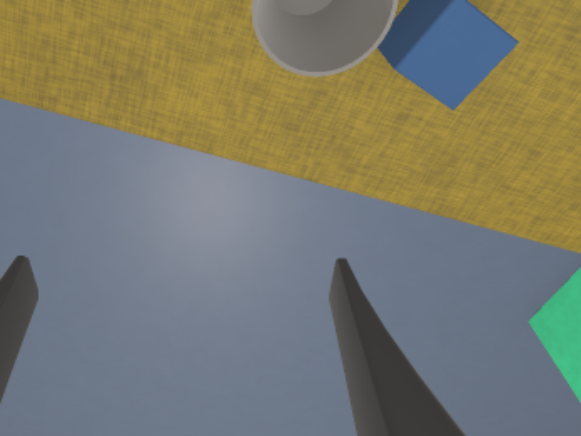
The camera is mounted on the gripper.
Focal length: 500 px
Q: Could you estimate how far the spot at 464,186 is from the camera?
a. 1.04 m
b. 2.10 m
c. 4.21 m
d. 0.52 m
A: d
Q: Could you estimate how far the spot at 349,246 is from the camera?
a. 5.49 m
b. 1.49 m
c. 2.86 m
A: b
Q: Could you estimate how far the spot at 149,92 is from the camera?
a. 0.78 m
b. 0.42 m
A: b
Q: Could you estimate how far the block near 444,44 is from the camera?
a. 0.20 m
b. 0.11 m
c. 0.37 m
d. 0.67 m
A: c
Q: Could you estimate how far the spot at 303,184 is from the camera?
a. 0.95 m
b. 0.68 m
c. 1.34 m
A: c
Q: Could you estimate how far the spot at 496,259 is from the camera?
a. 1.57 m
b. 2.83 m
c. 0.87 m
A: a
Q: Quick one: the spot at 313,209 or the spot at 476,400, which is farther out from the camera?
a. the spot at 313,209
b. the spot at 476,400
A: b
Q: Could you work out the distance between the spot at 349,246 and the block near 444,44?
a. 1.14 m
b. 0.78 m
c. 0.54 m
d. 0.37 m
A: a
